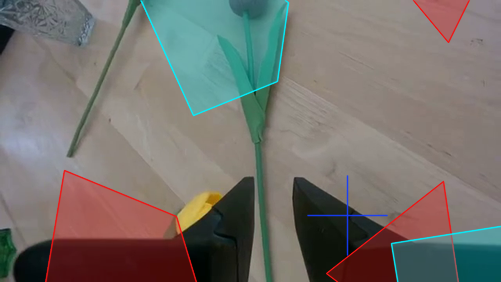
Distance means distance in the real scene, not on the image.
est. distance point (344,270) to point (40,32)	38cm
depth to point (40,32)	29cm
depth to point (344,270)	6cm
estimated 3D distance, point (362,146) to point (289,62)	9cm
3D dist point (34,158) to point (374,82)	41cm
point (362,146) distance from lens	18cm
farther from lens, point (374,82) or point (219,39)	point (219,39)
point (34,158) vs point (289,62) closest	point (289,62)
